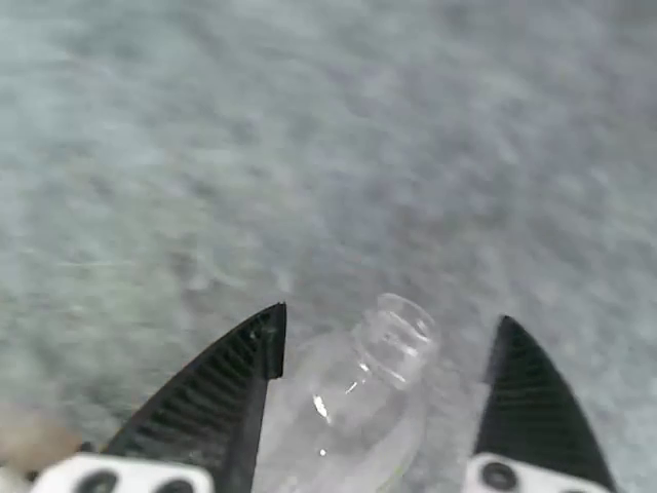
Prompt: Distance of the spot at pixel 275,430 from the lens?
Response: Its depth is about 148 mm.

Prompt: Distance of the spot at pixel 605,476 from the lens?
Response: Its depth is about 76 mm.

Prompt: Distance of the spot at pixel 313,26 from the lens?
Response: Its depth is about 109 mm.

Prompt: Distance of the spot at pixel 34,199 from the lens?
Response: Its depth is about 120 mm.

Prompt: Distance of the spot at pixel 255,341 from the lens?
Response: Its depth is about 115 mm.

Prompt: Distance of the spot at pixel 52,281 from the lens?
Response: Its depth is about 130 mm.

